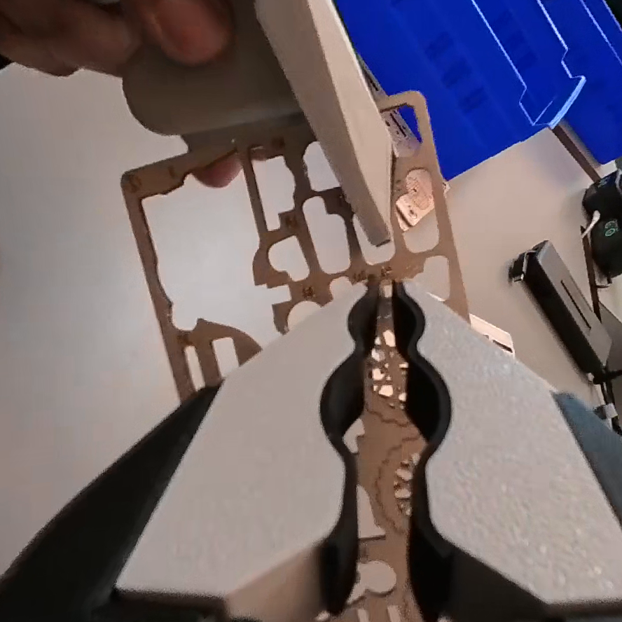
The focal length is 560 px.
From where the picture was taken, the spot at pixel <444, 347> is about 103 millimetres away.
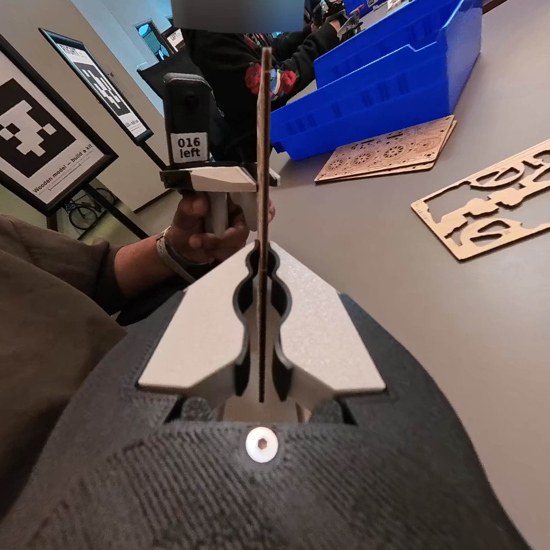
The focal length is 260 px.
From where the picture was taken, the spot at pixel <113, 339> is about 321 millimetres away.
